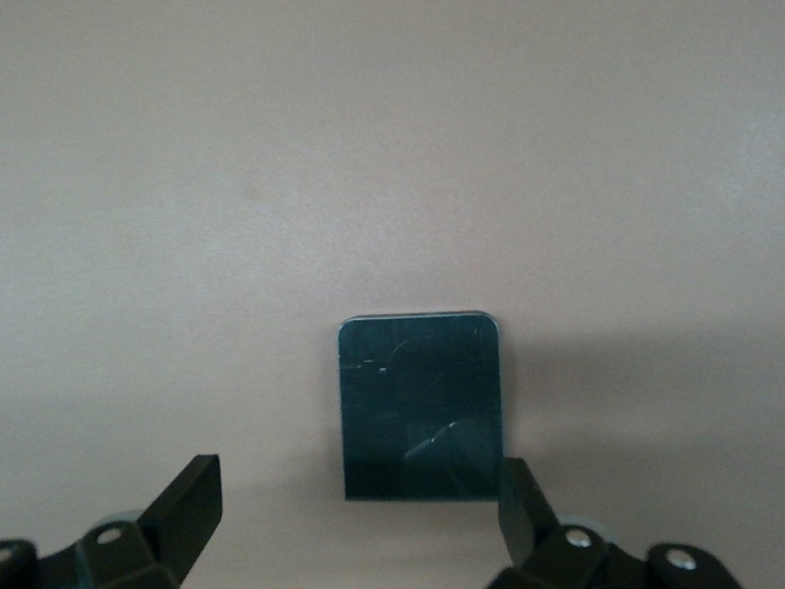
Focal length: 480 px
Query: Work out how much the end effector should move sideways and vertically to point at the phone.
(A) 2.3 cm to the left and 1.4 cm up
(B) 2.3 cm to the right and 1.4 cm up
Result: B
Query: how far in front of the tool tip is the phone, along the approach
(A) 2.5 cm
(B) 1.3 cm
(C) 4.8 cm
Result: C
